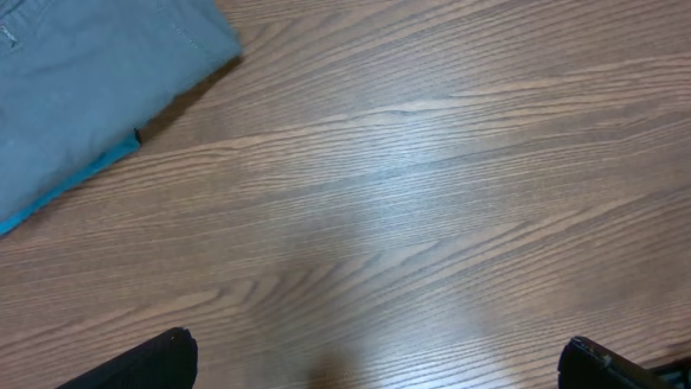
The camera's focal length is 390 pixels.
Compute the distance along the gripper's forward axis from the finger tips to the grey cloth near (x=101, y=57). In inches, please.
=> ~12.1 in
Distance and direction, both horizontal and vertical, from the gripper's aim to the grey cloth? In inches, please.
=> left 10.2 in; up 1.9 in
